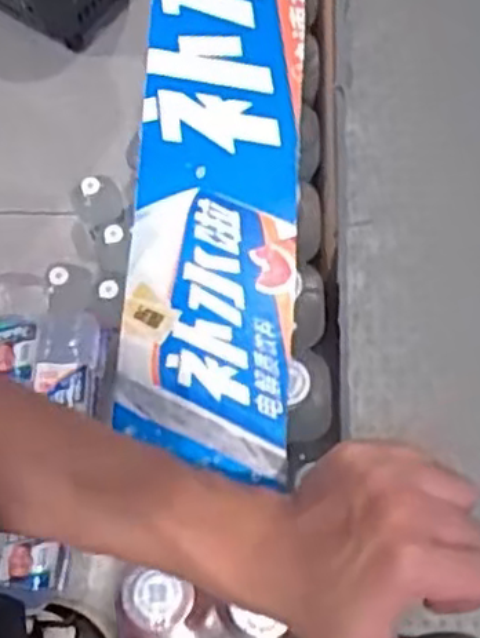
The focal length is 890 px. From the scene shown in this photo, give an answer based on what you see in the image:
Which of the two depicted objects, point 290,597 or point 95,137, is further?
point 95,137

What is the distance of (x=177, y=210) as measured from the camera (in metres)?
0.58

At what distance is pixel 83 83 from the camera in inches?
65.26

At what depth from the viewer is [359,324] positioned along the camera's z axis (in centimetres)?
47.0

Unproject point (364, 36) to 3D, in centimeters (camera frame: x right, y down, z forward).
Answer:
(7.4, -16.7, 51.4)

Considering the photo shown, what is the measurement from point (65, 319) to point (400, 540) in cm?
97.7

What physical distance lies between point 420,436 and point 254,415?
0.13m

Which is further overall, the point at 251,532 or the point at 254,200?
the point at 254,200

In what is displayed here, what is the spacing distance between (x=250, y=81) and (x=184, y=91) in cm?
4.7

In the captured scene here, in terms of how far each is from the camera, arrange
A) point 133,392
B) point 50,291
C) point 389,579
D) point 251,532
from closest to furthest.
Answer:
point 389,579 < point 251,532 < point 133,392 < point 50,291

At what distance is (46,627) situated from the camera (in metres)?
1.37

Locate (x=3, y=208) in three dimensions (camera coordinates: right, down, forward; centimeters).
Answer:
(-43.4, -20.3, 161.2)

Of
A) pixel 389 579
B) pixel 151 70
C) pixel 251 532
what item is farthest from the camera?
pixel 151 70

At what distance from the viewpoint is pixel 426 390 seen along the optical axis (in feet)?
1.53

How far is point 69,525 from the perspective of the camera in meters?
0.45

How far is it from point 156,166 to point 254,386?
0.16 metres

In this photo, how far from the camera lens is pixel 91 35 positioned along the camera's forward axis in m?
1.62

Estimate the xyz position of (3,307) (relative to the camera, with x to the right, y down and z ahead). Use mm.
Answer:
(-349, -17, 1308)

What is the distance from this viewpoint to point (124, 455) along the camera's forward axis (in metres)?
0.46

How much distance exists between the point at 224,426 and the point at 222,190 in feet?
0.51

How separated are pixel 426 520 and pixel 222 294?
0.22 m

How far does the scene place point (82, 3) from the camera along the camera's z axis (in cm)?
154.2
